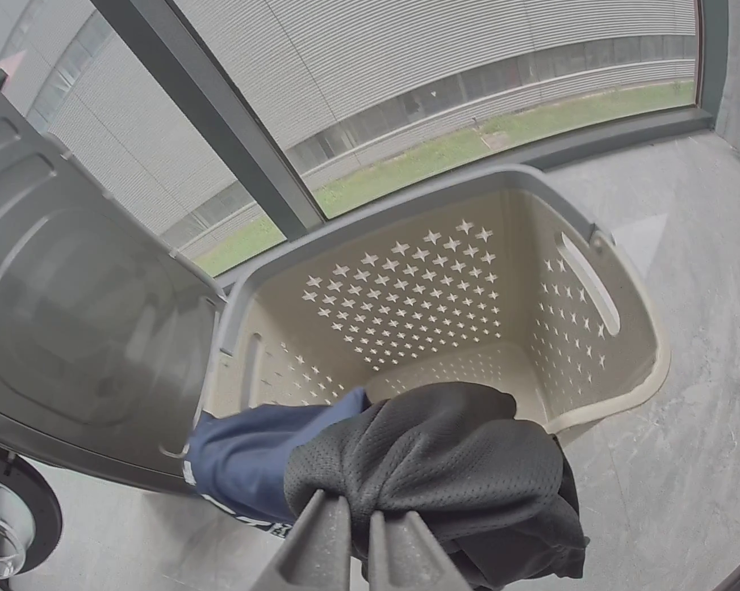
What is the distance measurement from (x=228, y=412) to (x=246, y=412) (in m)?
0.02

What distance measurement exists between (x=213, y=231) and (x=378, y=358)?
714 mm

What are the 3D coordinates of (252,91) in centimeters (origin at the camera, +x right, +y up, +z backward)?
(-28.4, 51.6, -62.3)

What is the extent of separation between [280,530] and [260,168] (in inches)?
26.92

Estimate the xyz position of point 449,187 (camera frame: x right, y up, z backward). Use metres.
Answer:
(0.083, 0.113, -0.297)

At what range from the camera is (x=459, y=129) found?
758mm

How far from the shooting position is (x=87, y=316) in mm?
291

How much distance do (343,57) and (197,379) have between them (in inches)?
30.20

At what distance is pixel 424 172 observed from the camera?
84.6cm

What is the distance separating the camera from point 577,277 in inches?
9.69

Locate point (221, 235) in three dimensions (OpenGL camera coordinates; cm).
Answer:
(-49.0, 20.7, -90.4)

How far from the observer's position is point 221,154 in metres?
0.58

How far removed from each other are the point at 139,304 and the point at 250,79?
59.3 cm

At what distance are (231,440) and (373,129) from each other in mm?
790

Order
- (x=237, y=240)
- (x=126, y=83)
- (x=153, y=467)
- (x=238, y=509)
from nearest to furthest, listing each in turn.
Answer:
1. (x=238, y=509)
2. (x=153, y=467)
3. (x=126, y=83)
4. (x=237, y=240)

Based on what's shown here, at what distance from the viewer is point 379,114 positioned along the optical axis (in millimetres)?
716

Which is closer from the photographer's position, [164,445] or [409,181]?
[164,445]

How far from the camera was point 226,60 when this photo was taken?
1.811 ft

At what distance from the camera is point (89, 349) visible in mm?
281

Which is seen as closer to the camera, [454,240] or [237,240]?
[454,240]

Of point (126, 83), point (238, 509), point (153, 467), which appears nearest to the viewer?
point (238, 509)

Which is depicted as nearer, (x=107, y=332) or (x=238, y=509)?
(x=238, y=509)

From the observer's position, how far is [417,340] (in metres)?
0.51
